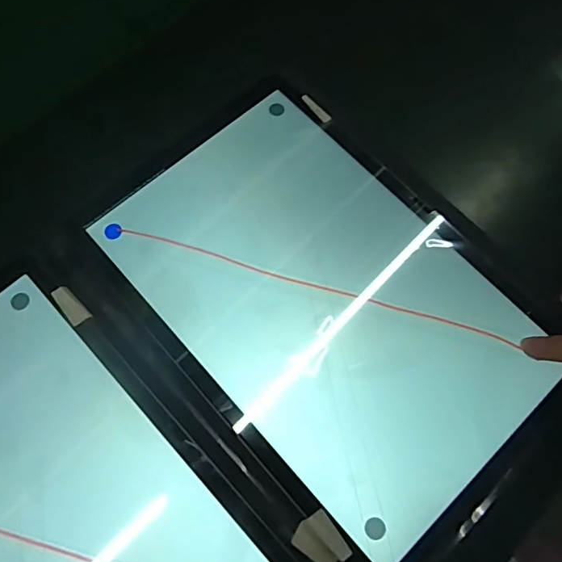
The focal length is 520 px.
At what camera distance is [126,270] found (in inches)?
11.05

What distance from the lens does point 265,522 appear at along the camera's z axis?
0.799 feet

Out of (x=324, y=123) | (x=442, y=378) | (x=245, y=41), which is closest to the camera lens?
(x=442, y=378)

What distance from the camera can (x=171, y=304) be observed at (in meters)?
0.275

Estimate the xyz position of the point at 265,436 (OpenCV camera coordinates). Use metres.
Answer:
(-0.008, 0.077, 0.257)

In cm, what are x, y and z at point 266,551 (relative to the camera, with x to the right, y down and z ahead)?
(-0.7, 12.5, 23.9)

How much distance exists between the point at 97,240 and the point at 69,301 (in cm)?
3.8

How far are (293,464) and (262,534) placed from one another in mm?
34

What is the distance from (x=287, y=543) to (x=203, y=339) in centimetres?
10.6

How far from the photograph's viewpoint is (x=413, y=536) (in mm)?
245

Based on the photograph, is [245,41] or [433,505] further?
[245,41]

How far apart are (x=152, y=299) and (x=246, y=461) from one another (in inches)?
3.83

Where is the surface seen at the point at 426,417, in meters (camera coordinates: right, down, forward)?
(0.074, 0.070, 0.265)

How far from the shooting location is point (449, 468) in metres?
0.257

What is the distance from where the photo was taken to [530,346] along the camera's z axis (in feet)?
0.897

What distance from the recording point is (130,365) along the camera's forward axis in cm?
26.4

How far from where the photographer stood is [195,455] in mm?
251

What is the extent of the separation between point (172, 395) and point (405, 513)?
0.126m

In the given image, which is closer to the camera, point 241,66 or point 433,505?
point 433,505

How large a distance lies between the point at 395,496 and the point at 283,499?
0.054 meters

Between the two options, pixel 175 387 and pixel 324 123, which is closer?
pixel 175 387

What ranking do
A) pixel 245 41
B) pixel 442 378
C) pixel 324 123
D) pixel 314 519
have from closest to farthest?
pixel 314 519, pixel 442 378, pixel 324 123, pixel 245 41

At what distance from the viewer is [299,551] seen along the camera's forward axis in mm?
241
